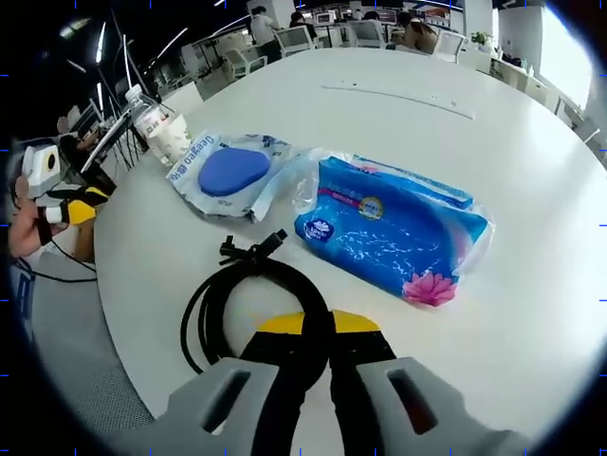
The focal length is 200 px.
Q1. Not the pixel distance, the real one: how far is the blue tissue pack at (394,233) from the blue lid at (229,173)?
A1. approximately 0.183 m

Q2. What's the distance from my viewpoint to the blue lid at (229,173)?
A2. approximately 0.213 m

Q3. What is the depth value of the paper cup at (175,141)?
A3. approximately 0.230 m

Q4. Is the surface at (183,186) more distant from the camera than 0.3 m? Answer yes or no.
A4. no

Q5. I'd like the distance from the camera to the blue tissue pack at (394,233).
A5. approximately 0.135 m

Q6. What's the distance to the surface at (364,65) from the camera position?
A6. approximately 0.421 m

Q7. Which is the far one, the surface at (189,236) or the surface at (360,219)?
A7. the surface at (189,236)

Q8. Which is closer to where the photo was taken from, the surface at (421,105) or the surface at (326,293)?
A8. the surface at (326,293)

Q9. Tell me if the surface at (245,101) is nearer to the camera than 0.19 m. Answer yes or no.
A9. no

